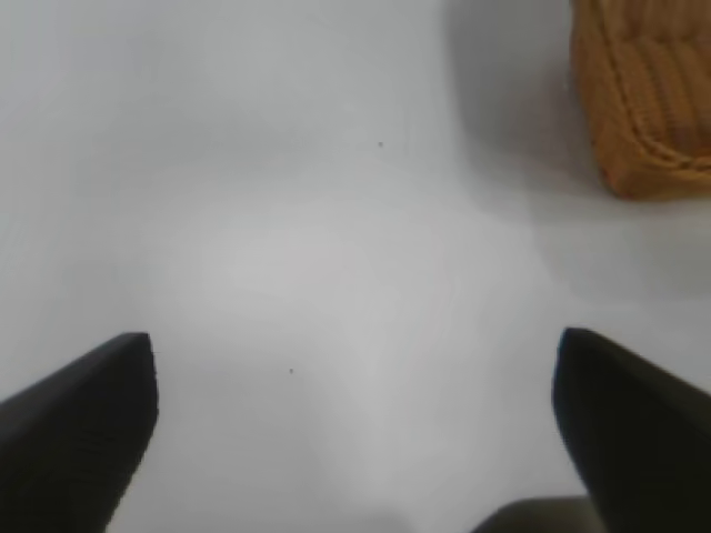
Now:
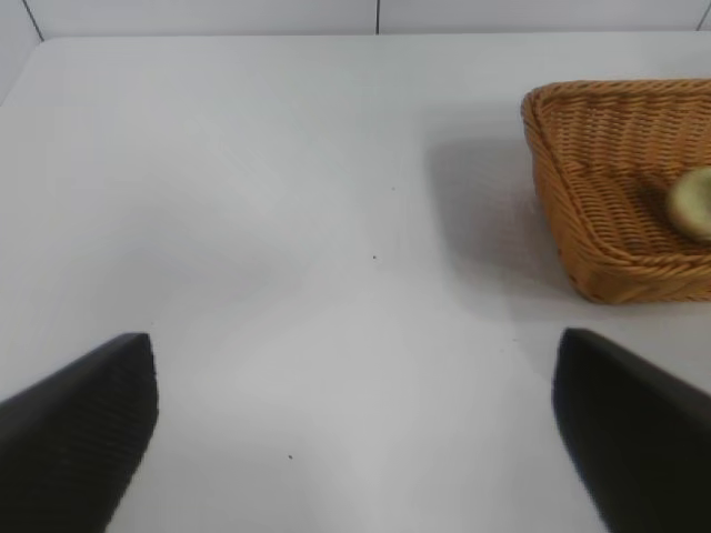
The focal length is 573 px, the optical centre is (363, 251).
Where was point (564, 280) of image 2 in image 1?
[594, 172]
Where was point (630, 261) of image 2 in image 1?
[679, 163]
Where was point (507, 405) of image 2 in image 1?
[519, 315]
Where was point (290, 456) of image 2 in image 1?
[290, 369]
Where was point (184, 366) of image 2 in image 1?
[172, 268]
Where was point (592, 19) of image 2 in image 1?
out of view
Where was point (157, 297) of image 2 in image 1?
[136, 187]
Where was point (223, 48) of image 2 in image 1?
out of view
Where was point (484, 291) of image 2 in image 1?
[503, 185]
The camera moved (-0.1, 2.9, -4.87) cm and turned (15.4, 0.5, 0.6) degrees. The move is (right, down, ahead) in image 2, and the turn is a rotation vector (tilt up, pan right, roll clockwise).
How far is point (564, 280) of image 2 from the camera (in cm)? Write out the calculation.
Match in image 1: (594, 172)
Lens distortion: small
Without the rotation = (594, 172) rotated by (-15.4, -0.5, -0.6) degrees = (588, 325)
Shift in y = 325 − 280 = 45 px
Pixels from centre = 325 − 251 = 74 px
Depth = (focal length × move down − pixels from centre × move ahead) / shift = (573 × 2.9 − 74 × (-4.87)) / 45 = (1661.7 − (-360.38)) / 45 = 2022.08 / 45 = 44.9 cm
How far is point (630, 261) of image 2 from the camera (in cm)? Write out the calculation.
Match in image 1: (679, 163)
Lens distortion: small
Without the rotation = (679, 163) rotated by (-15.4, -0.5, -0.6) degrees = (671, 315)
Shift in y = 315 − 261 = 54 px
Pixels from centre = 315 − 251 = 64 px
Depth = (focal length × move down − pixels from centre × move ahead) / shift = (573 × 2.9 − 64 × (-4.87)) / 54 = (1661.7 − (-311.68)) / 54 = 1973.38 / 54 = 36.5 cm
